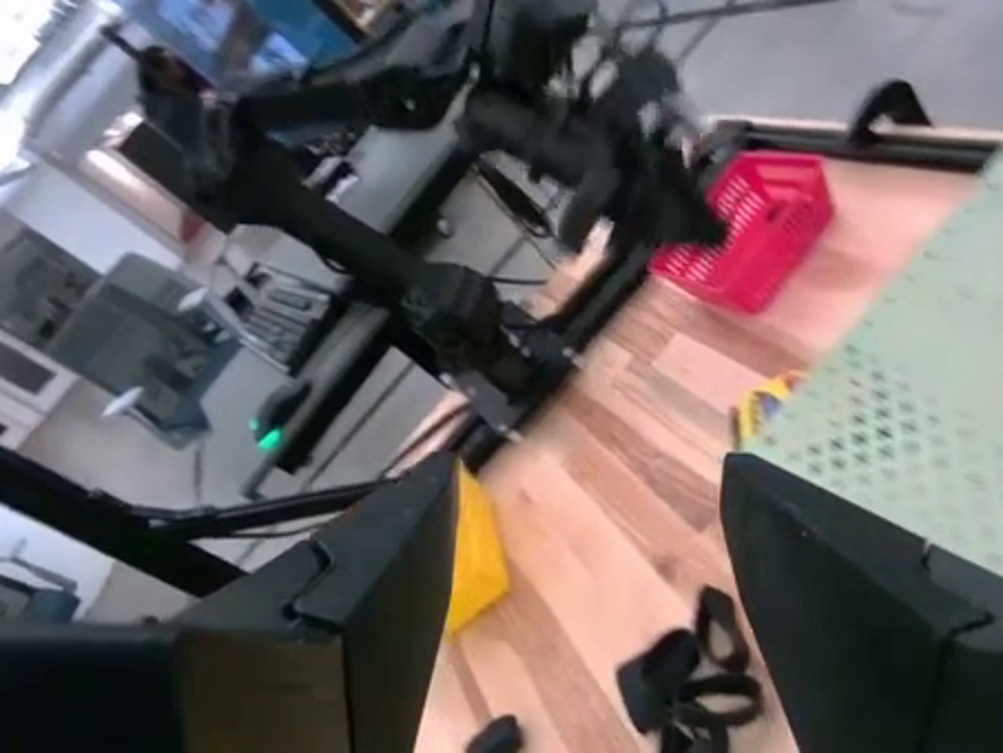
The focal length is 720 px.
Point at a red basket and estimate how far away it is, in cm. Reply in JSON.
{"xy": [795, 200], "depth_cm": 61.7}
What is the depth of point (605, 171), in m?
0.46
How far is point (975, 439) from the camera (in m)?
0.30
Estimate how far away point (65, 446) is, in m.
4.63
